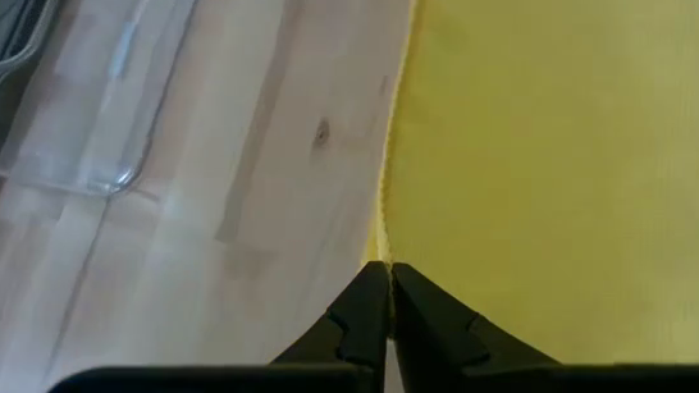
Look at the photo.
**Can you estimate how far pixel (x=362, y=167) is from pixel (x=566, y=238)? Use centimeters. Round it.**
They're about 10 centimetres apart.

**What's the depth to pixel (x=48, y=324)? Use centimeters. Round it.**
25 centimetres.

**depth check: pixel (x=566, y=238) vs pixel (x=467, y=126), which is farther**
Pixel (x=467, y=126), by depth.

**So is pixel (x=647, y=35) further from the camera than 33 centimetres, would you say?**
No

